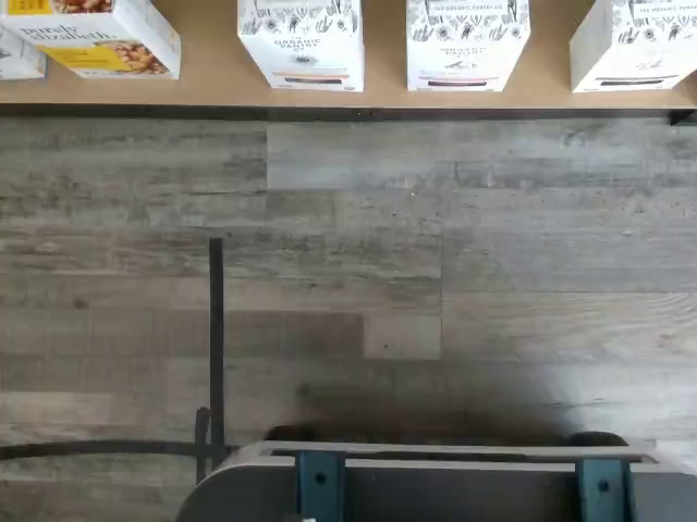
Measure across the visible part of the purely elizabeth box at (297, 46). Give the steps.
Physical size ≈ 12.6 cm
Endpoints: (245, 46), (363, 46)
Size in the image = 363 − 245 = 118 px
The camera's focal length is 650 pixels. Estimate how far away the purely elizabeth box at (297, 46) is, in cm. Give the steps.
Distance = focal length × physical size / size in the image = 650 × 12.6 / 118 = 69.4 cm
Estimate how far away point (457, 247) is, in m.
0.902
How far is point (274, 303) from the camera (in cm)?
92.0
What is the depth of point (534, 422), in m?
0.885
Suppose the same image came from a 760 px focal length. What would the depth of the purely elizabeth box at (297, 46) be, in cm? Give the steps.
Distance = focal length × physical size / size in the image = 760 × 12.6 / 118 = 81.2 cm
